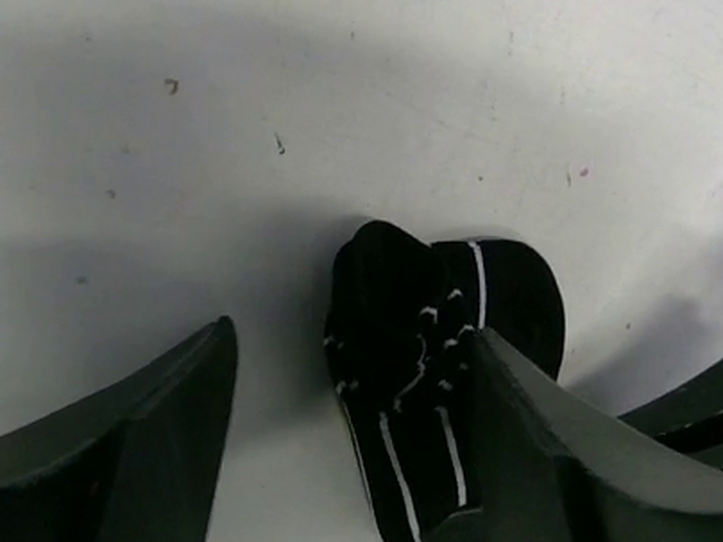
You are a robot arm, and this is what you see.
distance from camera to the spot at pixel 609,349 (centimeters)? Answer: Around 24 cm
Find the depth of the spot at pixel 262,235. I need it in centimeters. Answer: Around 15 cm
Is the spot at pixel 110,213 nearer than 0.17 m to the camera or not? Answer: Yes
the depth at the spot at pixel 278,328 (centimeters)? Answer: Around 16 cm
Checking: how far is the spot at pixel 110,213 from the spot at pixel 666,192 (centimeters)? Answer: Around 18 cm
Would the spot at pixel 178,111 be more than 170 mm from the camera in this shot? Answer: No
